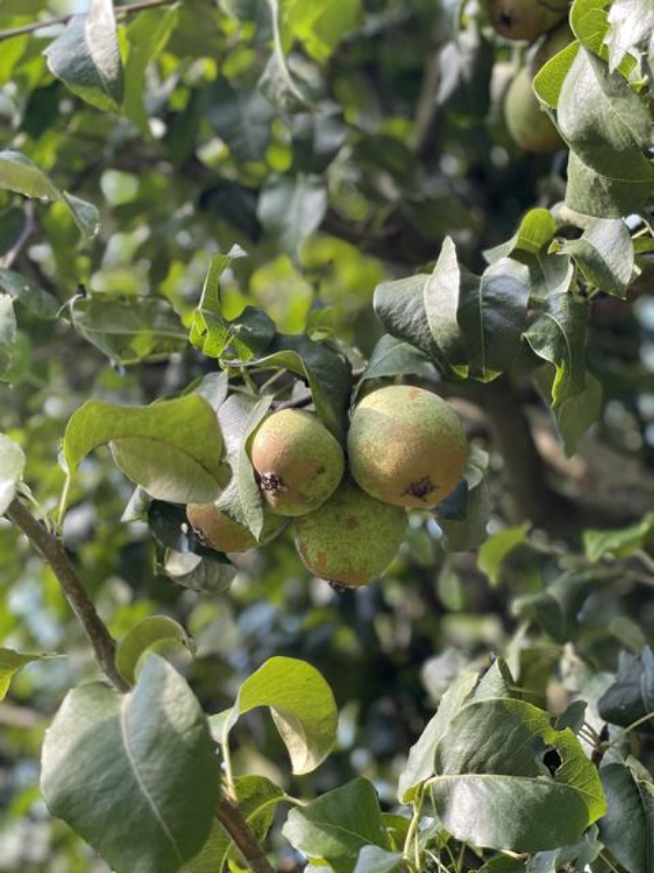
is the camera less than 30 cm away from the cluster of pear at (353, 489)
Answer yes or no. No.
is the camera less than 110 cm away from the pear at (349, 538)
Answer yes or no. Yes.
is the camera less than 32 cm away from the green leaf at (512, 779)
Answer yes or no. No.
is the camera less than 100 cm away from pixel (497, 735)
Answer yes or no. Yes.
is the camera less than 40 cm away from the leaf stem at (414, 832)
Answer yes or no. No.
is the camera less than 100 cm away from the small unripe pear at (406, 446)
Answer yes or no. Yes.
